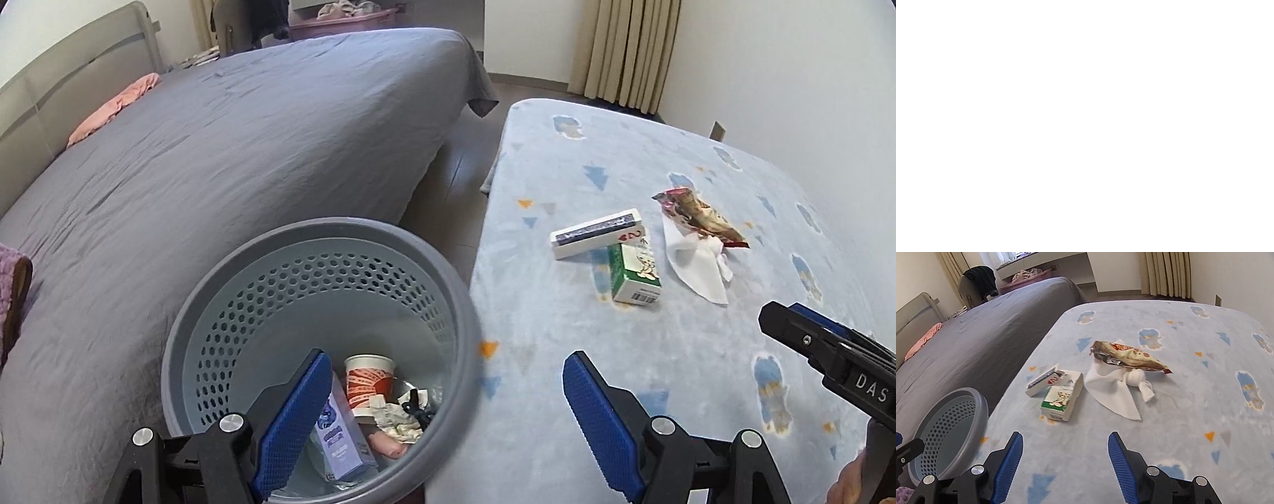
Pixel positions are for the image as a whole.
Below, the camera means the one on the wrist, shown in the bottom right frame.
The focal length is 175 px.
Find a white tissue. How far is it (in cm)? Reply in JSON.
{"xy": [1117, 386], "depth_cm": 24.0}
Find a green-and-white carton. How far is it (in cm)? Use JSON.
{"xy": [1063, 398], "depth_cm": 24.5}
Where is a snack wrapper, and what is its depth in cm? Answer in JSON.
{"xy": [1130, 357], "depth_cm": 23.4}
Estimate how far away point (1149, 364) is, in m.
0.22
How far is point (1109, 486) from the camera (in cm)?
17.5
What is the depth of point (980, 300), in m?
1.72
